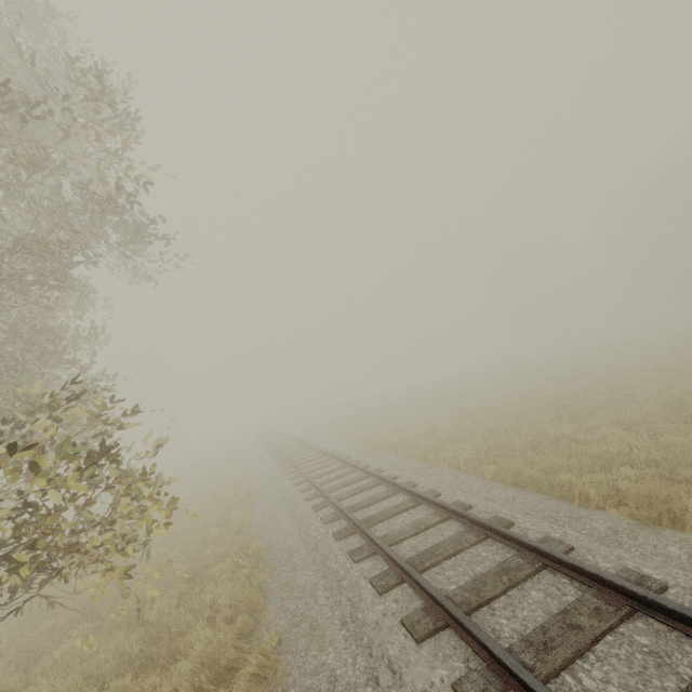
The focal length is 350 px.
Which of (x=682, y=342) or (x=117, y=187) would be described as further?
(x=682, y=342)

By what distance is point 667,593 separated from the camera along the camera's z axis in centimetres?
360

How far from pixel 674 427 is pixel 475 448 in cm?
496

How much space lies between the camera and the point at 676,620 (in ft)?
10.4

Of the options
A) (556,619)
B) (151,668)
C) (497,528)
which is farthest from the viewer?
(151,668)

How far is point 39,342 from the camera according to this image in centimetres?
789

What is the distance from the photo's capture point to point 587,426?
10180mm

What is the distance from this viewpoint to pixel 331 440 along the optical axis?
68.6 ft

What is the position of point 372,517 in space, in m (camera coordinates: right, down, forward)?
(0.57, 3.68, 7.43)

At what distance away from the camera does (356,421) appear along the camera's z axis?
1044 inches

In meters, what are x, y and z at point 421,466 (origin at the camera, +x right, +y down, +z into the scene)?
(2.34, 3.75, 10.77)

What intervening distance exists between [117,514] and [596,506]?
7.76 metres

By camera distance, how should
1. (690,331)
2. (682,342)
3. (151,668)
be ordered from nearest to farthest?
1. (151,668)
2. (682,342)
3. (690,331)

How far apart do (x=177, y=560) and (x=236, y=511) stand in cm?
263

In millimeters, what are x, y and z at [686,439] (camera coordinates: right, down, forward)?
(7732, 2127, 7867)

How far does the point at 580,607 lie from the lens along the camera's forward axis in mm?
3660

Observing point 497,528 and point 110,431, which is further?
point 497,528

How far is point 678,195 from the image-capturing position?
111ft

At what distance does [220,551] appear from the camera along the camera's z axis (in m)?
8.68

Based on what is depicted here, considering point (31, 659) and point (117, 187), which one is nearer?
point (117, 187)
